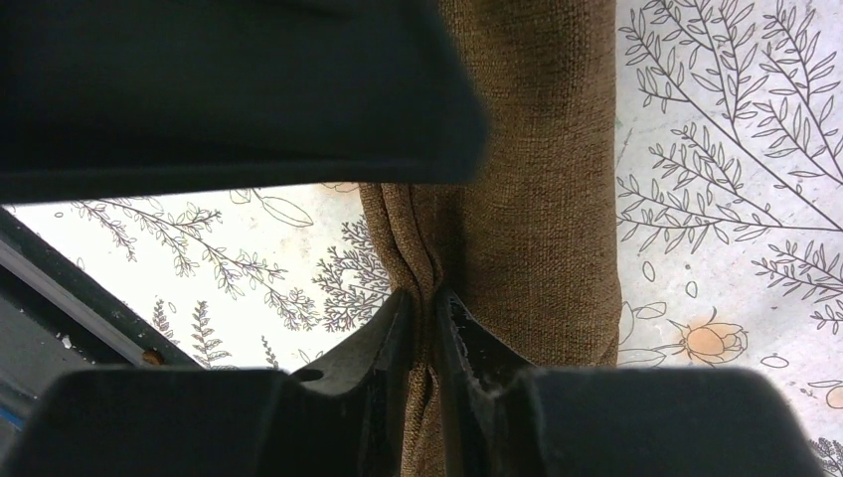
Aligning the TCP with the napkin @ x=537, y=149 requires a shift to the right.
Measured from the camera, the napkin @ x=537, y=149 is 11.6 cm away.
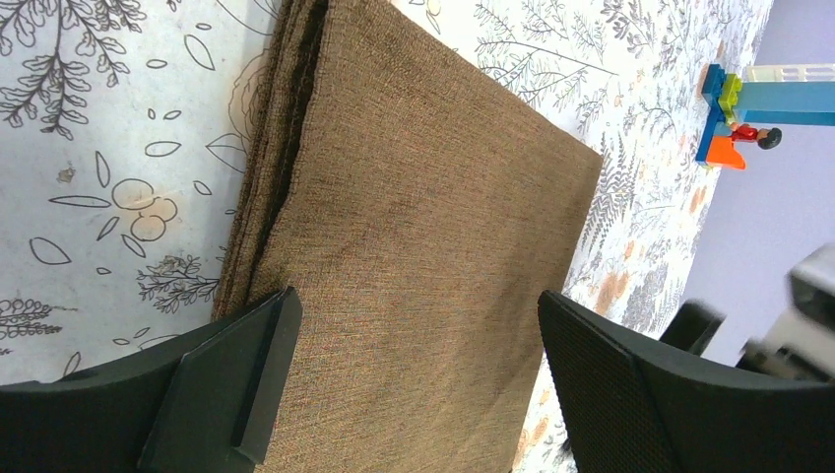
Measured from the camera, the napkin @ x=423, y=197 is 18.9 cm away.
